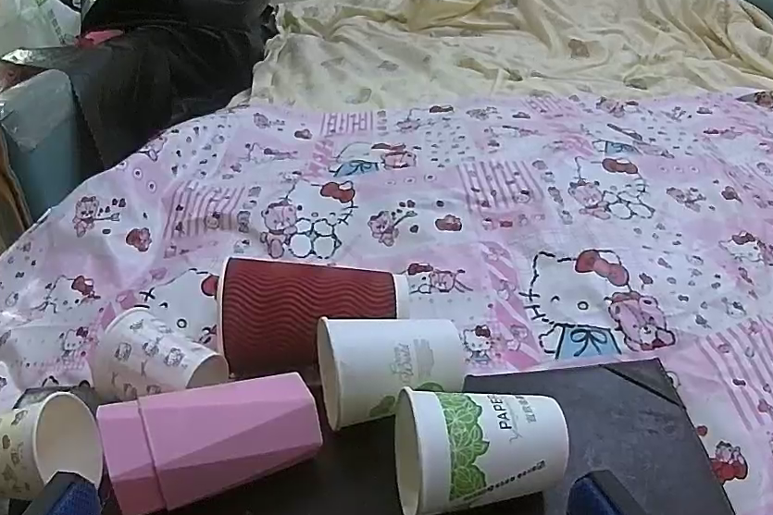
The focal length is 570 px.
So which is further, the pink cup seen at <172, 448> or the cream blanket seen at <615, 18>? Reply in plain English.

The cream blanket is the more distant one.

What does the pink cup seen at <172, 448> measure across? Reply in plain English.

My estimate is 2.3 inches.

